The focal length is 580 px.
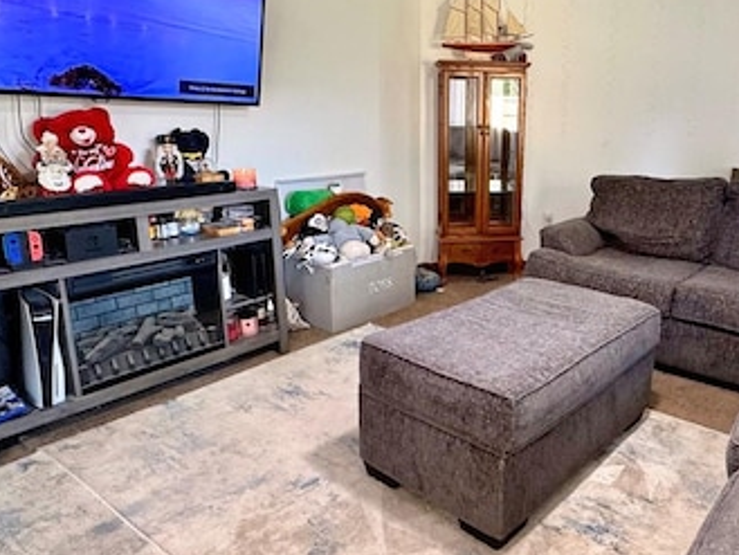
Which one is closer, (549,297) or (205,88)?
(549,297)

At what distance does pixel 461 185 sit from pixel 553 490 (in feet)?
8.48

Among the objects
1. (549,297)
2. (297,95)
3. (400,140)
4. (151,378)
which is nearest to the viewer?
(549,297)

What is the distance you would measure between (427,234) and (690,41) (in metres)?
2.43

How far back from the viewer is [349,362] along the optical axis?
2.85 metres

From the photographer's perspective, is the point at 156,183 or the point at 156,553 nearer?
the point at 156,553

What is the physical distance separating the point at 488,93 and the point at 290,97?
1290 mm

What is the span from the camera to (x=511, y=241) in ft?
13.3

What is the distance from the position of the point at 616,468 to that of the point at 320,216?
2153mm

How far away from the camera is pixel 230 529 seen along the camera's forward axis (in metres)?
1.84

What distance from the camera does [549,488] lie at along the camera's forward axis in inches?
67.3

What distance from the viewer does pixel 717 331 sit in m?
2.33

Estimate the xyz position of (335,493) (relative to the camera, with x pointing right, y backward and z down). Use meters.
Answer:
(-0.08, -1.94, 0.67)

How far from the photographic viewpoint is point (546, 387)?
159cm

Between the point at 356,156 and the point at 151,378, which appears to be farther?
the point at 356,156

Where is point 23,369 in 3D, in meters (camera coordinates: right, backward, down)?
(-1.19, -2.43, 0.31)

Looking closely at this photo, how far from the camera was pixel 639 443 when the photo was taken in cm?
202

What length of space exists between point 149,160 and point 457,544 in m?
2.16

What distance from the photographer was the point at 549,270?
2.91m

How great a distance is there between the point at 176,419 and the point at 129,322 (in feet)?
1.58

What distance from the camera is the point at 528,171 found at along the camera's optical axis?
418 cm

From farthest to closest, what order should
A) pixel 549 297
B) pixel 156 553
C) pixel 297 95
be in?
1. pixel 297 95
2. pixel 549 297
3. pixel 156 553

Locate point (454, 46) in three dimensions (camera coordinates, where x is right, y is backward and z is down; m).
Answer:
(0.60, -3.81, -1.56)
